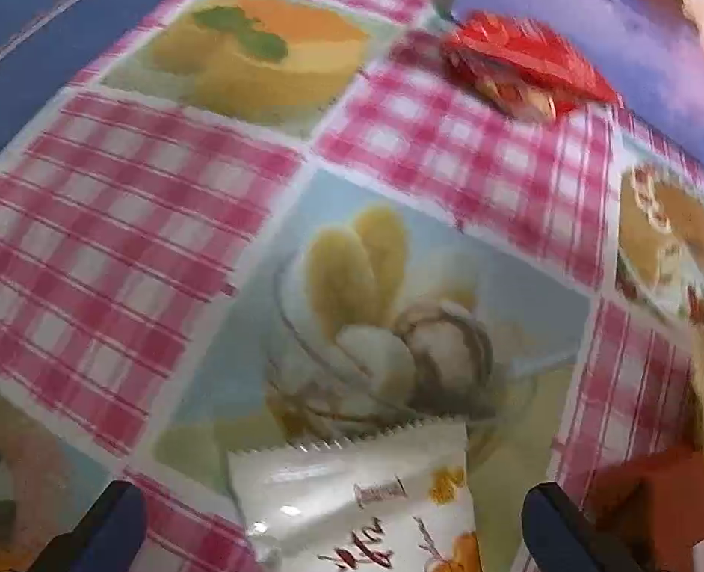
Relative to the camera, the point at <60, 454> sits at a depth of 0.094 meters.
Along the camera's viewing axis, the point at <163, 143> is 0.142 meters out.
The z-distance from the camera to the point at <202, 181> is 0.136 meters.
